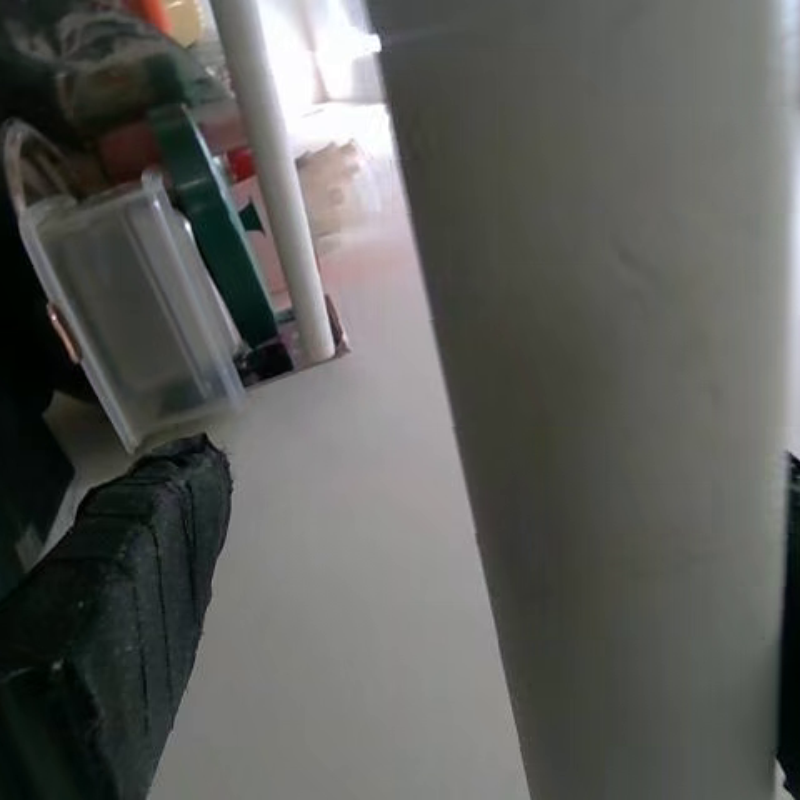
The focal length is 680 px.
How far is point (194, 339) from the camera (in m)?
0.773
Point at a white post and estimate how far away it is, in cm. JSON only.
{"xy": [594, 145], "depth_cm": 5.5}
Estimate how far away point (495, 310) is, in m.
0.061
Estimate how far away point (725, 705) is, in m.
0.072
